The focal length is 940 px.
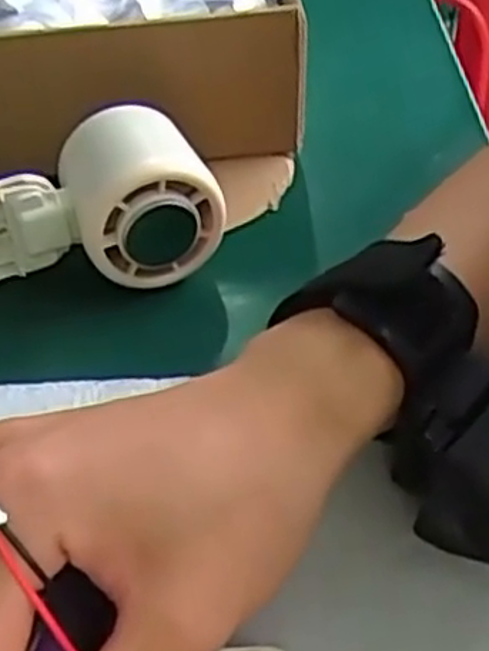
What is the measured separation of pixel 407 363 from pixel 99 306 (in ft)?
0.525

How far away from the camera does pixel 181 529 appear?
0.207m

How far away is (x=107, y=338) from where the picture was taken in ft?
1.243

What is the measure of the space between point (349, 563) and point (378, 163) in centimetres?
22.0

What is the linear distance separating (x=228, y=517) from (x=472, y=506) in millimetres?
79

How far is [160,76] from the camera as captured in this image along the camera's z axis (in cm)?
39.9

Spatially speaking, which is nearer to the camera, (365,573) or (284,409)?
(284,409)

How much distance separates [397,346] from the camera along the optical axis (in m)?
0.258

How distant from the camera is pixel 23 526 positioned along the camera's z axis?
0.202m

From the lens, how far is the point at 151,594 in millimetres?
205

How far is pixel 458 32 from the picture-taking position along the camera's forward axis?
4.799 ft

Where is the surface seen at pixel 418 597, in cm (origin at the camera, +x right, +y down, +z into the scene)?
(5.0, 7.9, 27.6)

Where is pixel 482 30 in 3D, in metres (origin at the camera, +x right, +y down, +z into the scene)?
(0.355, -0.442, 1.433)

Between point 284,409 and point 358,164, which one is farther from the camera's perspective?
point 358,164

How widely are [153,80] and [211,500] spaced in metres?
0.238

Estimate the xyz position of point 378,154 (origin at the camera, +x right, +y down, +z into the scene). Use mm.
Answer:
(63, -81, 448)

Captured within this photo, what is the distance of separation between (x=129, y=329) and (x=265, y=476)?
0.169m

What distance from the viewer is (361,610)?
0.272 metres

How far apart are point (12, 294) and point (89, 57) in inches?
4.09

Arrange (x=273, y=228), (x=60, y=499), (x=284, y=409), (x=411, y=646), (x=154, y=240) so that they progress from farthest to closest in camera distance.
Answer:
(x=273, y=228) → (x=154, y=240) → (x=411, y=646) → (x=284, y=409) → (x=60, y=499)

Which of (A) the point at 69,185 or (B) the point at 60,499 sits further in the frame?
(A) the point at 69,185

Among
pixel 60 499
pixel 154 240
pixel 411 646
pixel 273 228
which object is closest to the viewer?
pixel 60 499

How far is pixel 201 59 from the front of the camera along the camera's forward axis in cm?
39.8
